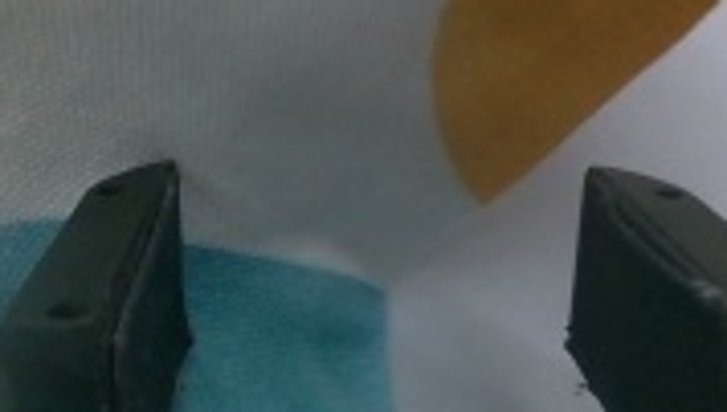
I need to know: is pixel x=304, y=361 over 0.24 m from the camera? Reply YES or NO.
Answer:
NO
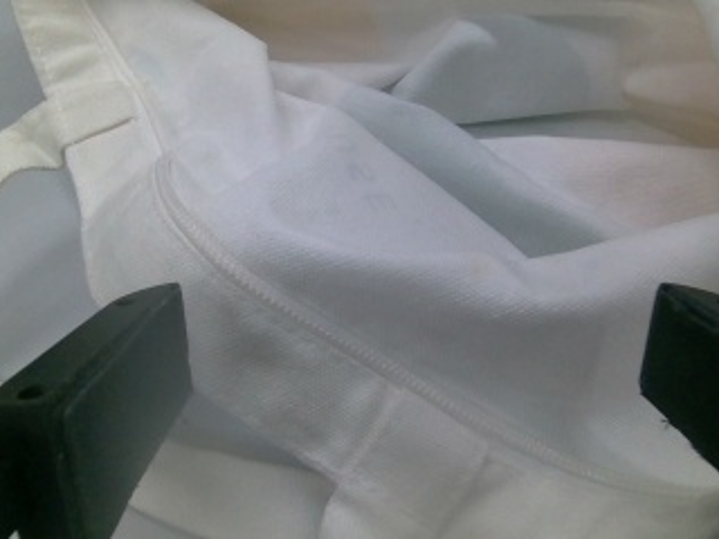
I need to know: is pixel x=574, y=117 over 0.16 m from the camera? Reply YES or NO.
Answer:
YES
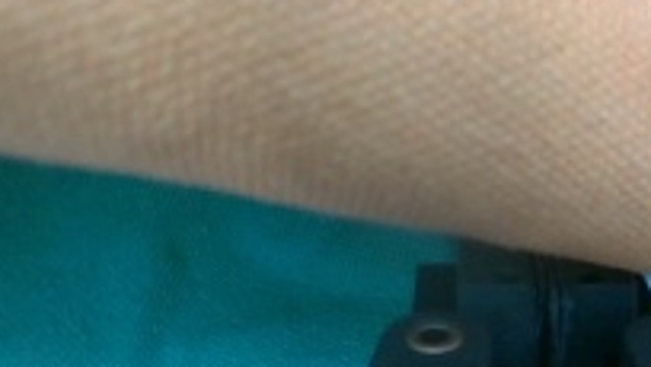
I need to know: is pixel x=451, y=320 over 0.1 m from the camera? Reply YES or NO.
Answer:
NO
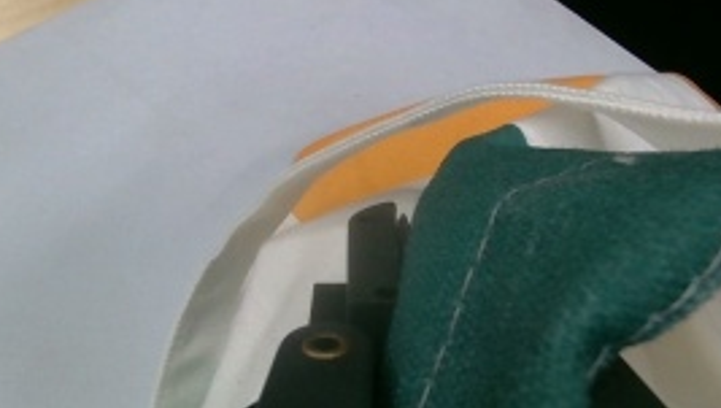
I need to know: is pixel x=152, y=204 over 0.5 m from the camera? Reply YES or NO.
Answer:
NO
